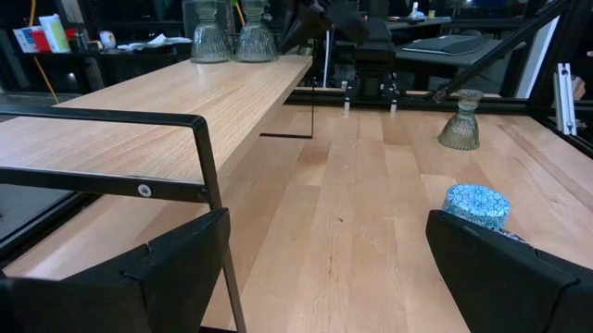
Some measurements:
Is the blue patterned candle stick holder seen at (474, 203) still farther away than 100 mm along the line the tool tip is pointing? Yes.
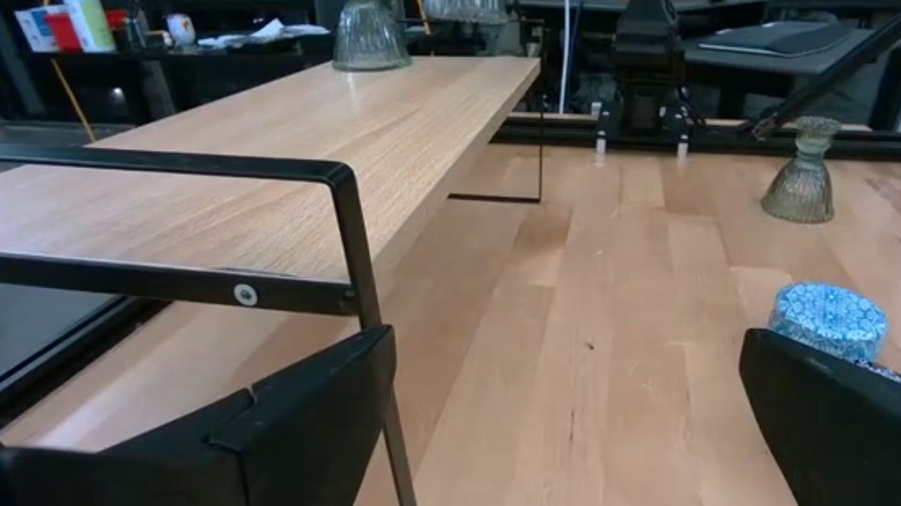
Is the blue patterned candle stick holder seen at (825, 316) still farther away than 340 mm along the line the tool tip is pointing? No.
